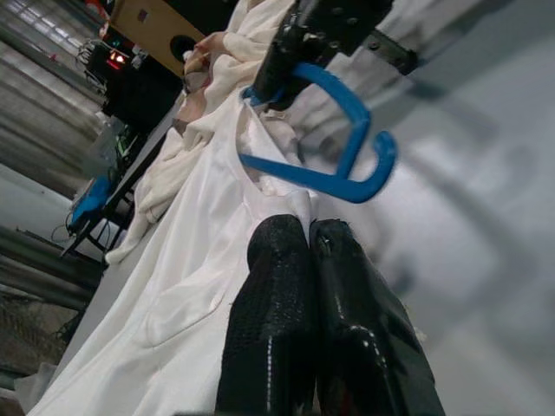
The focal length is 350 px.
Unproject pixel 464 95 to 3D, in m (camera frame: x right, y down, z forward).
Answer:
(0.083, -0.051, 0.159)

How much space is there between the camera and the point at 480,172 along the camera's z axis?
0.132m

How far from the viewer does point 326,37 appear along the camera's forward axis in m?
0.187

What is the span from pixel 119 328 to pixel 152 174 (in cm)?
33.8

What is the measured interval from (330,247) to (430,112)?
0.411 ft

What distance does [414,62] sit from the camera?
20.4 centimetres

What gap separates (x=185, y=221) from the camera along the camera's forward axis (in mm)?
270

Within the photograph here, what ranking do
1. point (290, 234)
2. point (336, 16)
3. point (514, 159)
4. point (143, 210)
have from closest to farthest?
1. point (290, 234)
2. point (514, 159)
3. point (336, 16)
4. point (143, 210)

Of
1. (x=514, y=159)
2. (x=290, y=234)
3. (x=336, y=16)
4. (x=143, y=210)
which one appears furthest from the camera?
(x=143, y=210)

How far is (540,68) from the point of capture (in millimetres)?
135

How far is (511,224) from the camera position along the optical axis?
11.3 centimetres

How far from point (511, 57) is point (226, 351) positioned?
16.5 cm

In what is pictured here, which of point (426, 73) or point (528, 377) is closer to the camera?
point (528, 377)

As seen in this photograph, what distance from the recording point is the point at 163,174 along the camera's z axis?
52.0 centimetres

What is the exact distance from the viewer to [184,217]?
0.891 ft

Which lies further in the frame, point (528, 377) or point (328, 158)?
point (328, 158)

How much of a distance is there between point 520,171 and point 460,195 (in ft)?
0.069

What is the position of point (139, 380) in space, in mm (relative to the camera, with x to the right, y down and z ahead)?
(-83, 102, 207)

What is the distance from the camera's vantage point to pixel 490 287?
0.355ft

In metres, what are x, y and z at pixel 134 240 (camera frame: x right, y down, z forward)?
(-0.240, 0.054, 0.581)

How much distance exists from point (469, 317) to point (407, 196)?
0.060m

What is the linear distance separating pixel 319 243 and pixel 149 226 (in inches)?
20.53

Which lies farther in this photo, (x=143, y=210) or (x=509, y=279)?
(x=143, y=210)
